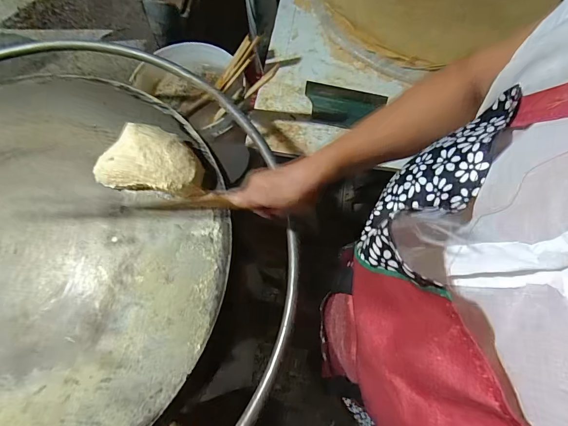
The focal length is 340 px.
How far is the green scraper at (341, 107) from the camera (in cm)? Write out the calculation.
Opposite edges: (305, 86), (386, 102)
Real size ≈ 19.7 cm
Apparent size = √((386 − 305)² + (102 − 86)²) = 83 px
Depth = focal length × real size ÷ apparent size = 340 × 19.7 ÷ 83 = 80.7 cm
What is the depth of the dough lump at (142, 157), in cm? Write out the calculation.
Opposite edges: (95, 162), (205, 171)
Real size ≈ 16.4 cm
Apparent size = √((205 − 95)² + (171 − 162)²) = 110 px
Depth = focal length × real size ÷ apparent size = 340 × 16.4 ÷ 110 = 50.7 cm
